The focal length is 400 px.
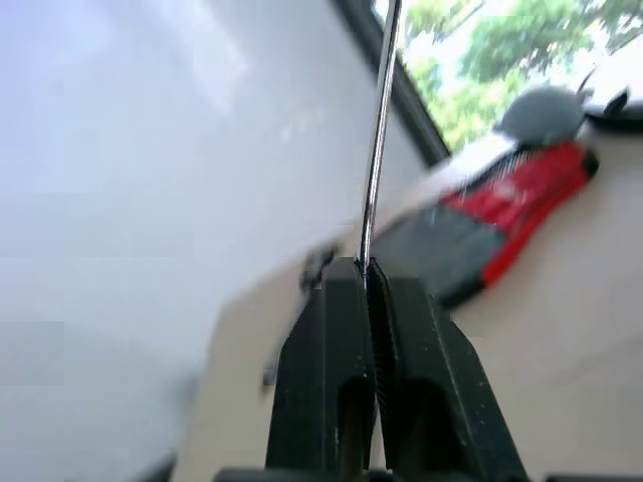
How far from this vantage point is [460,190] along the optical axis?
41.5 centimetres

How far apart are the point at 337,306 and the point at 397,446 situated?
0.081 feet

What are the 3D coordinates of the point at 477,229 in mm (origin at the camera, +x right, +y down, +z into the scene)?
(129, -12, 346)

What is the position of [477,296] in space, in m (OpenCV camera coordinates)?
(0.114, 0.041, 0.305)

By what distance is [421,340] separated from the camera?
65 mm

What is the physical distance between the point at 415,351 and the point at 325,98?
769 mm

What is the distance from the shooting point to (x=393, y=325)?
6.8cm

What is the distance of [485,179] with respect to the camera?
1.315 feet

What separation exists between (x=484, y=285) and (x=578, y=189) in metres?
0.12

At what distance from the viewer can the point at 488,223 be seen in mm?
343

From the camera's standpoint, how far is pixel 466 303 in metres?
0.31

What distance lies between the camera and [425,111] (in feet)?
2.98

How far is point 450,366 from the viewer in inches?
2.46

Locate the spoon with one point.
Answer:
(381,131)

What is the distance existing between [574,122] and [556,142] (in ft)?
0.09
